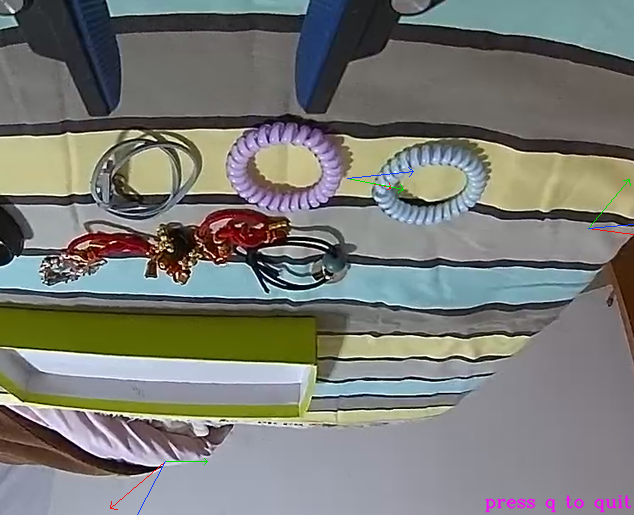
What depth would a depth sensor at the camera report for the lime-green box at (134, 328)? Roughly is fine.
34cm.
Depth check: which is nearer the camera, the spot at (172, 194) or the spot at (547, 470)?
The spot at (172, 194).
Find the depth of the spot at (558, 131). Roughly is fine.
22cm.
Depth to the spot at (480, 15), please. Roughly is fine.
16cm.
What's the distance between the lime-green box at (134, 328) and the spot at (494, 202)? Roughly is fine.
24cm.
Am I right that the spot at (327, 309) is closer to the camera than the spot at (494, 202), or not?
No.
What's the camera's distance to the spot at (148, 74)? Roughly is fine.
18cm.
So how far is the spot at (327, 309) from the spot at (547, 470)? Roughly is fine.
113cm.
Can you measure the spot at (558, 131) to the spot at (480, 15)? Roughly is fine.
8cm.
